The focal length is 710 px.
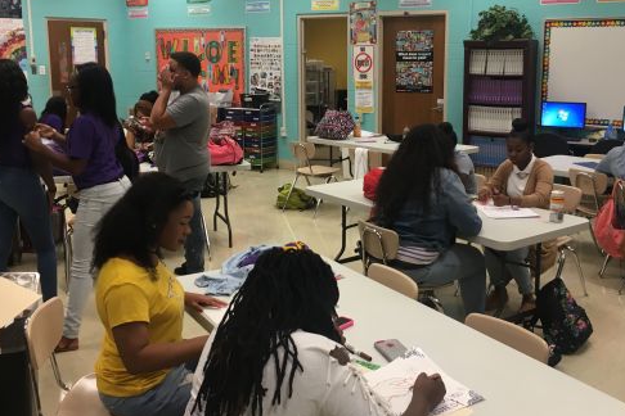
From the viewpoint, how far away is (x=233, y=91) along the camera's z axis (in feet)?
33.5

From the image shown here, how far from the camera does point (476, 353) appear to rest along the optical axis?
85.1 inches

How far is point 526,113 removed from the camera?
7.59m

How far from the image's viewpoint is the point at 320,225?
660 centimetres

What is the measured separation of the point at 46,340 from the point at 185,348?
591mm

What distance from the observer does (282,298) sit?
4.99ft

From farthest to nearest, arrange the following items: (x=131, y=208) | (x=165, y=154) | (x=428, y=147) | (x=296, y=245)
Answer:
(x=165, y=154) > (x=428, y=147) > (x=131, y=208) > (x=296, y=245)

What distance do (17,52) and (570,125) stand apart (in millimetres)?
7350

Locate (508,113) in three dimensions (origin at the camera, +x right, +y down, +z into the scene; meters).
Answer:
(2.14, -1.03, 7.73)

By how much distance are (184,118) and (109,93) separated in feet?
2.42

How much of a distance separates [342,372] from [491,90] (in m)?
6.83

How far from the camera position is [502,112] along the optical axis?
7.78 metres

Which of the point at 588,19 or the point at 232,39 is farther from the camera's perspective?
the point at 232,39

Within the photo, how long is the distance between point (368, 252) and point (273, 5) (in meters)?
6.70

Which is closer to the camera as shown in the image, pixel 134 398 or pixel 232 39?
pixel 134 398

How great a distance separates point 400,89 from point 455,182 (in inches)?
221

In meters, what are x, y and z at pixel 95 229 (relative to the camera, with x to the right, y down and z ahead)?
(-0.67, 0.07, 2.19)

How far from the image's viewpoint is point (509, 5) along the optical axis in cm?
768

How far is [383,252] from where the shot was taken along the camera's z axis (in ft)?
11.7

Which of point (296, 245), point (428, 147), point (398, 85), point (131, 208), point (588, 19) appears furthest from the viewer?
point (398, 85)

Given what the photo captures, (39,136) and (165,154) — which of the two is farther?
(165,154)

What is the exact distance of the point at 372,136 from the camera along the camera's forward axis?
7370 mm

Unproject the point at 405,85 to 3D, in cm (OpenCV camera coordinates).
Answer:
(116, -153, 883)
